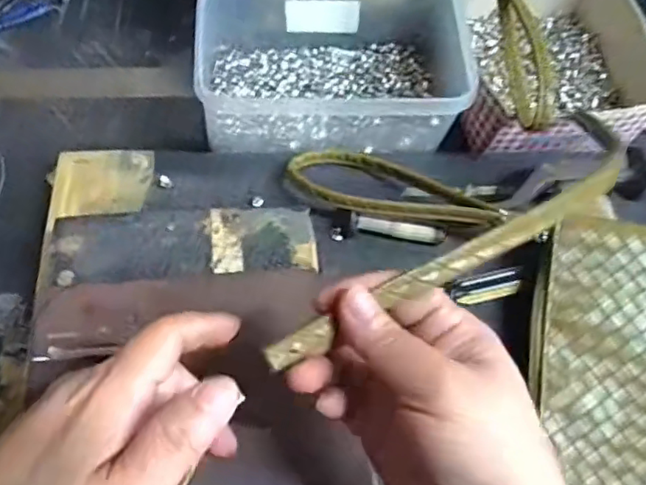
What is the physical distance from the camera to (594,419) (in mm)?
365

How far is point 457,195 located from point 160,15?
1.006ft

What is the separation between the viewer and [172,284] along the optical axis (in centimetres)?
33.6

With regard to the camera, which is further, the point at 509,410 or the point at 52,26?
the point at 52,26

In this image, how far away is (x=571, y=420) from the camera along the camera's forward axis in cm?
36.6

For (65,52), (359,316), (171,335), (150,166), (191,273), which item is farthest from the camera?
(65,52)

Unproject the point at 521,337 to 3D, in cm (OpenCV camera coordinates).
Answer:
(12.0, 6.0, 38.7)

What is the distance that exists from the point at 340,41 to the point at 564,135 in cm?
19.2

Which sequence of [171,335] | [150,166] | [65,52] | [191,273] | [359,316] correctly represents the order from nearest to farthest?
[171,335] → [359,316] → [191,273] → [150,166] → [65,52]

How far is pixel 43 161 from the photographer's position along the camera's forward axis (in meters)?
0.435

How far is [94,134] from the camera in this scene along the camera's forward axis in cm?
45.4

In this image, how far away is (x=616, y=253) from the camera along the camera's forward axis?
1.273 feet

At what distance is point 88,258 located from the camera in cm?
34.5

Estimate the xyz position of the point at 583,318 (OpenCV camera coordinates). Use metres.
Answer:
(0.153, 0.047, 0.381)

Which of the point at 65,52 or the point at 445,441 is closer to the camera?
the point at 445,441

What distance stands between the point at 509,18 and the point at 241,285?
287 millimetres

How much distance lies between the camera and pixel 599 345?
379 millimetres

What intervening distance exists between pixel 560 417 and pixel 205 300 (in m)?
0.219

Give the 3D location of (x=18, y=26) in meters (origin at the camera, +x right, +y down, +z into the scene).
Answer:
(-0.272, -0.193, 0.493)

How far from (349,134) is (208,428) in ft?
1.091

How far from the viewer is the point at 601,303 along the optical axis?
1.248 ft

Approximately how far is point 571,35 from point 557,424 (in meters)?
0.336

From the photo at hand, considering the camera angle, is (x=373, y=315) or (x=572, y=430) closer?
(x=373, y=315)
